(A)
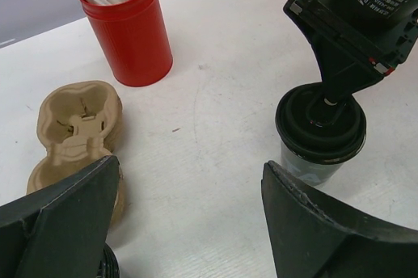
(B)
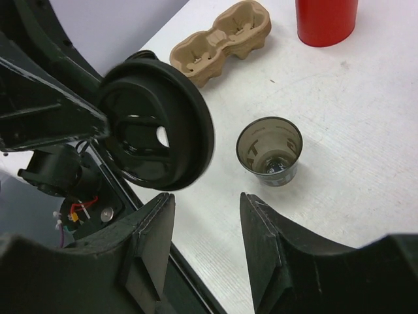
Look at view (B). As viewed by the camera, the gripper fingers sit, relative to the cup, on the left.
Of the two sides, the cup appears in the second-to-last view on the left.
